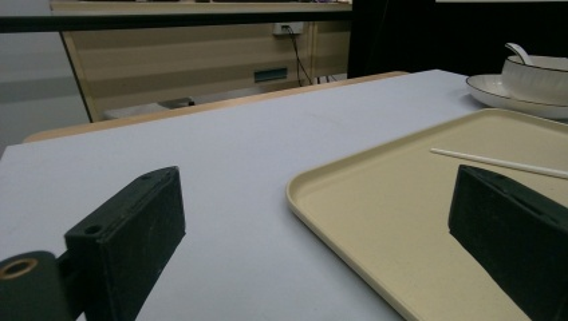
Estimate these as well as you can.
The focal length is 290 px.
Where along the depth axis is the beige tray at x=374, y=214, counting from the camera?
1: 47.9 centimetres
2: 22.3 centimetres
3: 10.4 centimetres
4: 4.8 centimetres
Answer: 2
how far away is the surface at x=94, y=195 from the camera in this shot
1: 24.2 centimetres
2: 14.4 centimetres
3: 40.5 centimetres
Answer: 1
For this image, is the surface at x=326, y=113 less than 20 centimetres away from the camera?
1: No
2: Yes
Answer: 1
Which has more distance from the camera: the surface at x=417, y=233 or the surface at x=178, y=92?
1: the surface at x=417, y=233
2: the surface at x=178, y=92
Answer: 2
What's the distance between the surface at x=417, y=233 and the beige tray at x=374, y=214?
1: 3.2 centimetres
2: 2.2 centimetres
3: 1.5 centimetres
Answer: 1
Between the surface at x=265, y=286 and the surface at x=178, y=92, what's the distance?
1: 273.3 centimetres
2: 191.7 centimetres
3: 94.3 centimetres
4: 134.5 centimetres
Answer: 4
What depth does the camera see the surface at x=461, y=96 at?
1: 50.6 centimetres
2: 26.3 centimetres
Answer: 1
